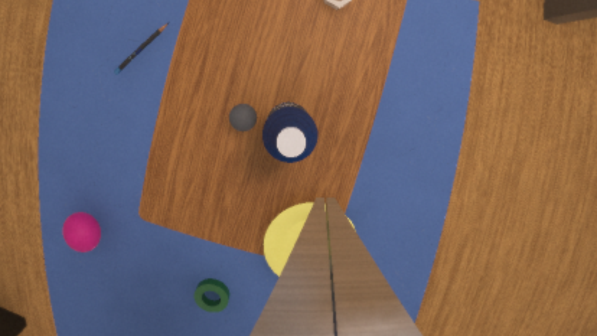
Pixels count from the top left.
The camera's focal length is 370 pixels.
What's the camera's distance to the ball located at (242, 117)?

Roughly 49.9 centimeters.

What lateral offset separates the bottle from the gripper's fingertips?

2.4 centimeters to the left.

After a 42 centimeters push forward along its pointing axis, is the end effector still shy of the bottle? (yes/no)

No.

The ball located at (242, 117) right of the gripper? (yes/no)

No.

Please report the distance between the fingertips and the surface at (293, 176).

Roughly 41.6 centimeters.

Is the surface at (192, 54) on the gripper's right or left side?

Left.

what's the side-to-side gap from the fingers to the surface at (286, 42)

3.6 centimeters to the left.

